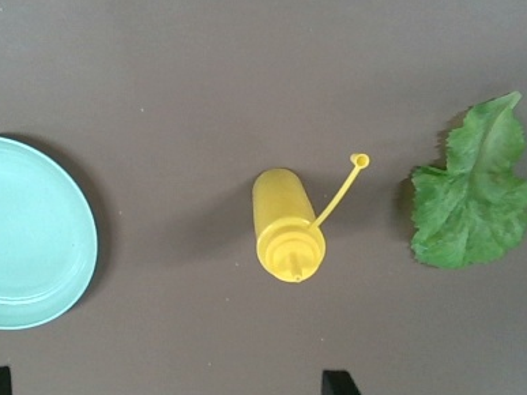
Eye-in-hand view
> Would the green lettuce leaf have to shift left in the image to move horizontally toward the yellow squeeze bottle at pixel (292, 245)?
yes
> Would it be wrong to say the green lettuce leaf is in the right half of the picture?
no
